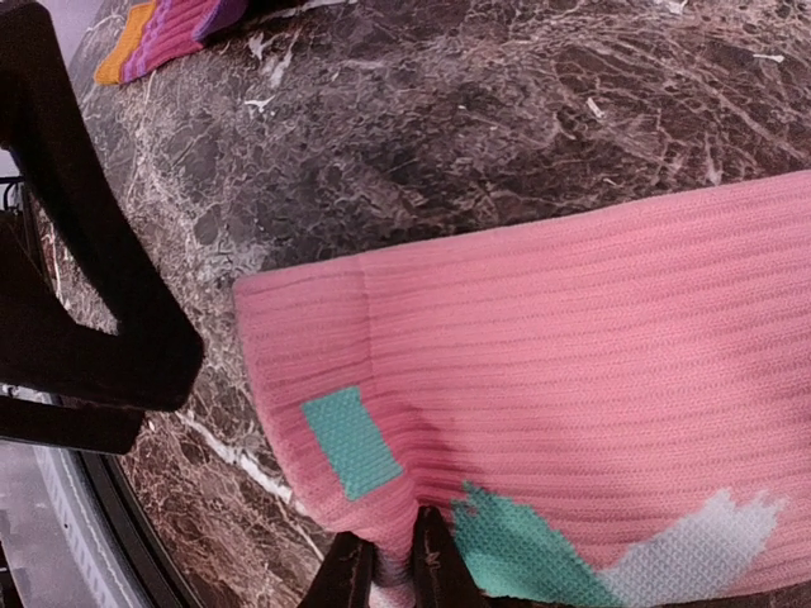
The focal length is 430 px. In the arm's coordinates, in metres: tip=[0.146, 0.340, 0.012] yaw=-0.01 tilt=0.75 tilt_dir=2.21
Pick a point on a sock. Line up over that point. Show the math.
Sock: at (584, 383)
Going straight down, the gripper lands at: (408, 516)
Gap right in the picture ≈ 0.042 m
Gap up in the picture ≈ 0.034 m
Picture right, in the arm's axes = (cos(yaw), sin(yaw)) = (cos(-0.01), sin(-0.01)) = (1.000, -0.010)
Picture up, in the arm's axes = (-sin(yaw), cos(yaw)) = (0.010, 1.000)
Move = gap right × picture right + gap up × picture up = 0.042 × (1.000, -0.010) + 0.034 × (0.010, 1.000) = (0.042, 0.034) m
New position = tip + move = (0.146, 0.340) + (0.042, 0.034) = (0.188, 0.374) m
Length of the move = √(0.042² + 0.034²) = 0.054 m
Lined up to begin with (within 0.02 m)? 0.054 ≥ 0.02, so no
